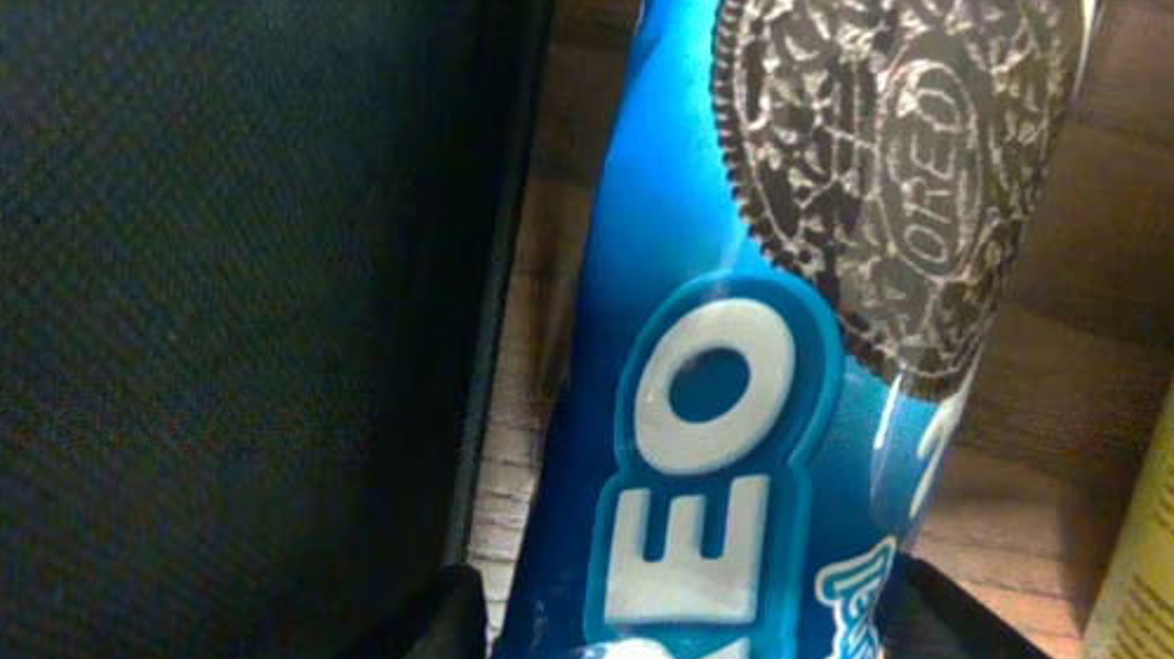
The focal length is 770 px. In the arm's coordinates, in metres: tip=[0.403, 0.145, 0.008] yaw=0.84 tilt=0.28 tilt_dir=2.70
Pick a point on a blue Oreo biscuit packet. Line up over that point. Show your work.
Blue Oreo biscuit packet: pixel (859, 50)
Going straight down, the gripper lands at: (671, 622)
Error right in the image ≈ 0.018 m
Error up in the image ≈ 0.065 m
Image right, in the arm's axes = (cos(yaw), sin(yaw)) = (cos(0.84), sin(0.84)) = (0.667, 0.745)
Image up, in the arm's axes = (-sin(yaw), cos(yaw)) = (-0.745, 0.667)
Move = error right · image right + error up · image up = 0.018 · (0.667, 0.745) + 0.065 · (-0.745, 0.667) = (-0.036, 0.057) m
Goal = tip + move = (0.403, 0.145) + (-0.036, 0.057) = (0.367, 0.202) m
Length of the move = √((-0.036)² + 0.057²) = 0.067 m
Lined up before the move (within 0.02 m)? 0.067 ≥ 0.02, so no
